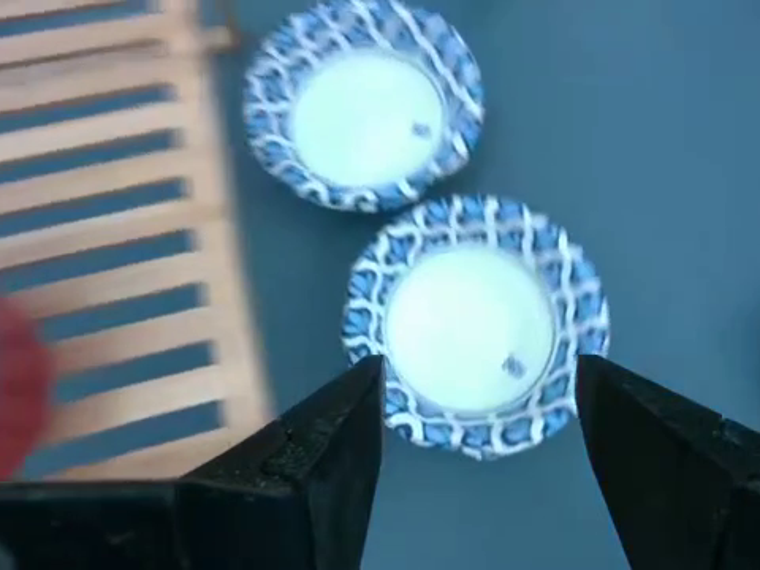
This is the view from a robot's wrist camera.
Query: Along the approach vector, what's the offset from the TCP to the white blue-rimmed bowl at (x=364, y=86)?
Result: 37.2 cm
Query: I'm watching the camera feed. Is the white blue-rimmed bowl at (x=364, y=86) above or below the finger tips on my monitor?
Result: above
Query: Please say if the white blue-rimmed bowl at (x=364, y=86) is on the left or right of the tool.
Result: left
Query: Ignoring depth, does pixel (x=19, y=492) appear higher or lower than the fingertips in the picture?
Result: lower
